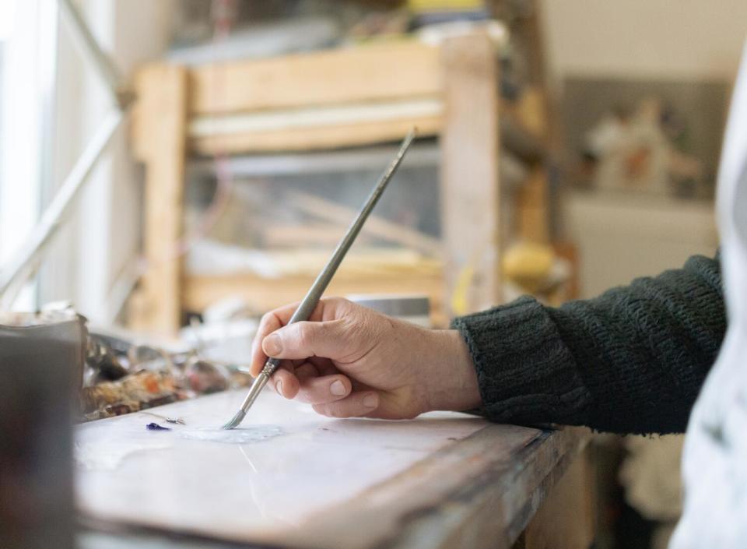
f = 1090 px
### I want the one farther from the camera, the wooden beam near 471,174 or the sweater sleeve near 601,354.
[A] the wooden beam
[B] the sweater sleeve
A

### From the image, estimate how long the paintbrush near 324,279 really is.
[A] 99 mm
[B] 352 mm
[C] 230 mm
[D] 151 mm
C

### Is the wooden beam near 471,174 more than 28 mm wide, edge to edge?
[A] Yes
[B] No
A

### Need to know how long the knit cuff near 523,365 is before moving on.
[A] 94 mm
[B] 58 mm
A

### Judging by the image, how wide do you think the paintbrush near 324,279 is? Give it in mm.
8 mm

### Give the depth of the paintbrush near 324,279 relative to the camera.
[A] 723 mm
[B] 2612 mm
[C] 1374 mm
A

